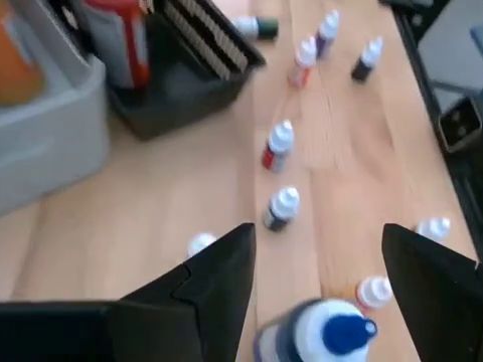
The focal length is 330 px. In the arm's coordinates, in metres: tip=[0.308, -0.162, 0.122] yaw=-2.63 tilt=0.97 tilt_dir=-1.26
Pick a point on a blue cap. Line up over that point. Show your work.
Blue cap: at (325, 337)
Spot straight below the gripper: (250, 318)
Offset right in the image ≈ 0.012 m
Offset up in the image ≈ -0.025 m
Image right, in the arm's axes = (cos(yaw), sin(yaw)) = (cos(-2.63), sin(-2.63)) = (-0.872, -0.490)
Image up, in the arm's axes = (-sin(yaw), cos(yaw)) = (0.490, -0.872)
Move = offset right × image right + offset up × image up = 0.012 × (-0.872, -0.490) + (-0.025) × (0.490, -0.872) = (-0.023, 0.016) m
Target = tip + move = (0.308, -0.162) + (-0.023, 0.016) = (0.285, -0.146) m
Distance to move = √((-0.023)² + 0.016²) = 0.028 m
Lined up already (within 0.02 m)? 0.028 ≥ 0.02, so no
